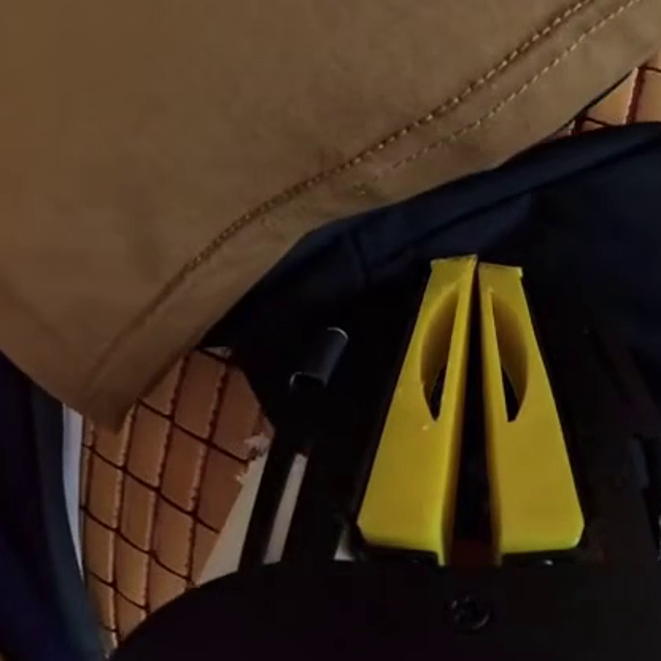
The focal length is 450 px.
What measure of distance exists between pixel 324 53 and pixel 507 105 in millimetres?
36

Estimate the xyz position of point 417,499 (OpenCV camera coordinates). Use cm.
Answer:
(1.2, 2.7, 6.9)

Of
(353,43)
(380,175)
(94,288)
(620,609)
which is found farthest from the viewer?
(94,288)

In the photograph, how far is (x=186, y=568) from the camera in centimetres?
22.4

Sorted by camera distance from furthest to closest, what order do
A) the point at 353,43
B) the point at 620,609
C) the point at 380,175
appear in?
the point at 380,175 > the point at 353,43 > the point at 620,609

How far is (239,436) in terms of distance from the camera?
21.2 centimetres

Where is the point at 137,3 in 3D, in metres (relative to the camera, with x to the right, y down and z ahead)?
(-0.037, -0.050, 0.060)

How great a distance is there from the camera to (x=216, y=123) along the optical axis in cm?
7.6

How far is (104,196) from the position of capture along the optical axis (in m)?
0.087

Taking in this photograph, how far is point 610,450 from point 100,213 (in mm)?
109

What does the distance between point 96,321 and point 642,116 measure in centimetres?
23.4

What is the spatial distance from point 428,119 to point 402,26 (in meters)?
0.018

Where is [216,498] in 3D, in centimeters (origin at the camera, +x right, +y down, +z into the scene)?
(-5.9, 8.1, 21.7)

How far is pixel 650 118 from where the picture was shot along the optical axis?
0.155m

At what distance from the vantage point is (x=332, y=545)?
2.61 inches

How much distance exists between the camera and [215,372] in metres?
0.217

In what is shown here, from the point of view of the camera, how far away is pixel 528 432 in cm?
7.2

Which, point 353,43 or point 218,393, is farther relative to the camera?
point 218,393

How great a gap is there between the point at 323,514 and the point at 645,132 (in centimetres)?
19.1

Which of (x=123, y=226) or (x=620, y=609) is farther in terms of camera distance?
(x=123, y=226)

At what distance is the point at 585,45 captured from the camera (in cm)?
6.5
